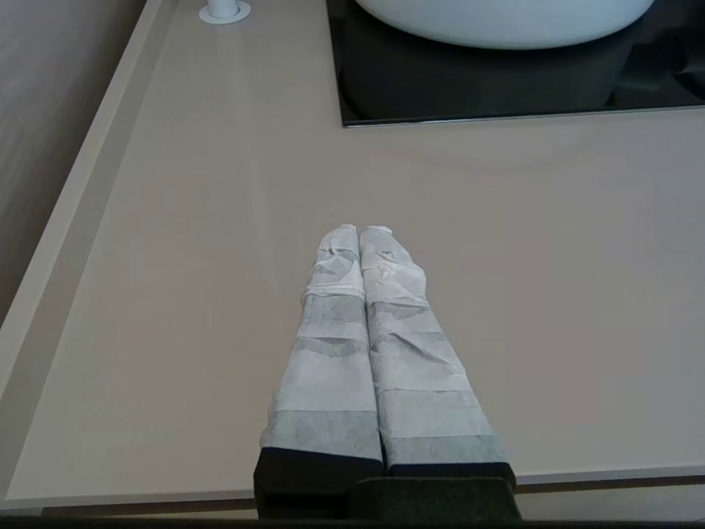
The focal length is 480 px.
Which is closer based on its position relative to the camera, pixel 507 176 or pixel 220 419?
pixel 220 419

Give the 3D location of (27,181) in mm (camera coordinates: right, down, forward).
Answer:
(-236, -60, 329)

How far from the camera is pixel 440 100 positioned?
404 millimetres

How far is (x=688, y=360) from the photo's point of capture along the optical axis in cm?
26.1

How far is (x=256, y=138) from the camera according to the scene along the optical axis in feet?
1.229

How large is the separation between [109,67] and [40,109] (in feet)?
0.408

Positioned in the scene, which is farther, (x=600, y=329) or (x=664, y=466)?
(x=600, y=329)

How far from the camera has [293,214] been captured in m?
0.322

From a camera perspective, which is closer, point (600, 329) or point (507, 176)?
point (600, 329)

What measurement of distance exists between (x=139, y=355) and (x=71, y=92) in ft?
0.875

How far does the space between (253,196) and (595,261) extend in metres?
0.225

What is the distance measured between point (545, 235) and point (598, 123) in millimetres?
136

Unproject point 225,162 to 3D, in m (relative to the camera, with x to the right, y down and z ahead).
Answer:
(-0.097, -0.078, 0.358)

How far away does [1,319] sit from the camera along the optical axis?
0.296m

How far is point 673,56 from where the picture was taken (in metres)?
0.441

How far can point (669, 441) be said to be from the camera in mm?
234

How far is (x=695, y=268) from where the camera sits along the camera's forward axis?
29.9 centimetres
